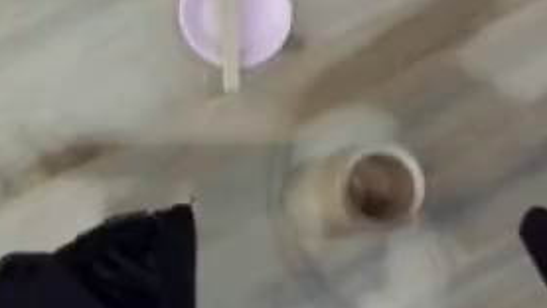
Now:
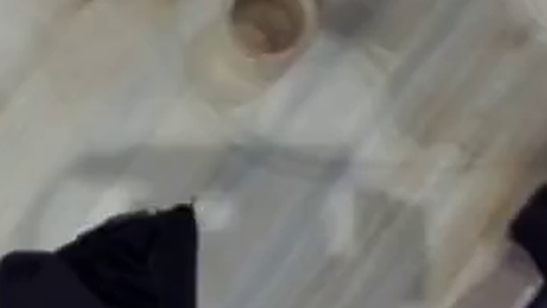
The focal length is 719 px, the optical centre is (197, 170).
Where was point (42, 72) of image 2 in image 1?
[157, 137]
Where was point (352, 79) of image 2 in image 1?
[421, 260]
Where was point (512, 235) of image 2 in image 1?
out of view
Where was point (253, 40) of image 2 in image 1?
[353, 192]
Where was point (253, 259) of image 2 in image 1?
out of view
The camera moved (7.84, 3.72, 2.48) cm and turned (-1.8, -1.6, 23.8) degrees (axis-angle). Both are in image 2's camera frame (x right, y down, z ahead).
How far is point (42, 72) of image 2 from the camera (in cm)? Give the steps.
Same point in image 1: (157, 137)
Lens distortion: small
Without the rotation = (157, 137) rotated by (1.8, 1.6, -23.8) degrees = (162, 130)
Parallax in x = 162 - 42 = 120 px
Pixels from centre = 162 - 197 = -35 px
Depth = (focal length * move right - pixels from centre * move ahead) / parallax = (719 * 7.84 - (-35) * 2.48) / 120 = (5636.96 - (-86.8)) / 120 = 5723.76 / 120 = 47.7 cm
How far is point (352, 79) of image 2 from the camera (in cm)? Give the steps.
Same point in image 1: (421, 260)
Lens distortion: small
Without the rotation = (421, 260) rotated by (1.8, 1.6, -23.8) degrees = (455, 136)
Parallax in x = 455 - 352 = 103 px
Pixels from centre = 455 - 197 = 258 px
Depth = (focal length * move right - pixels from centre * move ahead) / parallax = (719 * 7.84 - 258 * 2.48) / 103 = (5636.96 - 639.84) / 103 = 4997.12 / 103 = 48.5 cm
